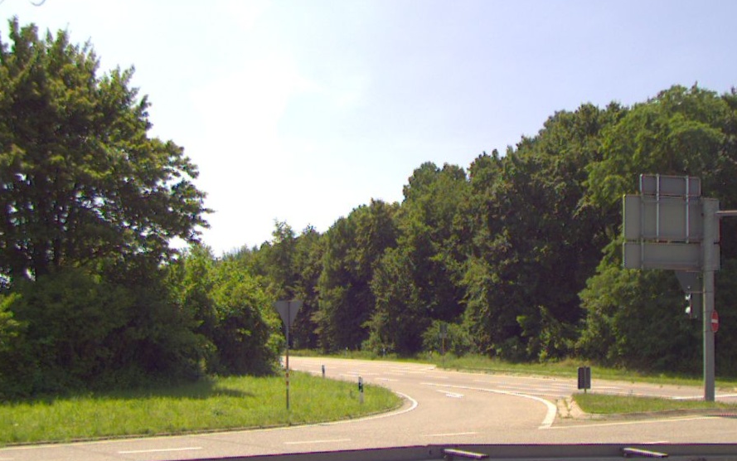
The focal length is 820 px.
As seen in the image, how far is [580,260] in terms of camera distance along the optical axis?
64.9 meters

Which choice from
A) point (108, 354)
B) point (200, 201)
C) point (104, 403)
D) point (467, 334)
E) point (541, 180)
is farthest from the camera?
point (467, 334)

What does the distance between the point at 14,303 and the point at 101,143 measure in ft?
21.5

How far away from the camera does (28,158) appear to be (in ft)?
77.8

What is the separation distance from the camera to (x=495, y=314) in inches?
2694

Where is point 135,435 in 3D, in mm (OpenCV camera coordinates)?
(-4284, 3611, 14590)

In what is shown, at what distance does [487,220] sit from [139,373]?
51123 mm

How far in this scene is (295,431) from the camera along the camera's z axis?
15.2 meters

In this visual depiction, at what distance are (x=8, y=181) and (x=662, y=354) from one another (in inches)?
1635

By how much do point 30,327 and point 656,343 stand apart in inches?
1667

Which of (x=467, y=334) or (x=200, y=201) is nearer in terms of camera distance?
(x=200, y=201)

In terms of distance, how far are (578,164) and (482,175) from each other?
48.6 ft

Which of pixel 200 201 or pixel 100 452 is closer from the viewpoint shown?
pixel 100 452

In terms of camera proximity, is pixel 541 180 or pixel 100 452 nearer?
pixel 100 452

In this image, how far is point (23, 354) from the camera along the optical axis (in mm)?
21077

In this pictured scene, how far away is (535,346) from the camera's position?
6219 cm

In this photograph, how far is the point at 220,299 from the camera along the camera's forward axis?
35652 mm

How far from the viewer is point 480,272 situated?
6848 cm

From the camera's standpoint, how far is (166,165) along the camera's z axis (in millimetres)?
28279

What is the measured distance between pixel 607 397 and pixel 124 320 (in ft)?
48.5

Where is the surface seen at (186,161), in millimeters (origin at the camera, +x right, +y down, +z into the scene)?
(-6528, -2323, 29479)

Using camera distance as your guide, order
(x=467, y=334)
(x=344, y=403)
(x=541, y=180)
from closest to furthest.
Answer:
(x=344, y=403)
(x=541, y=180)
(x=467, y=334)

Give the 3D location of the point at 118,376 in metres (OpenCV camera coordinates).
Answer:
(-7.26, 4.05, 23.20)
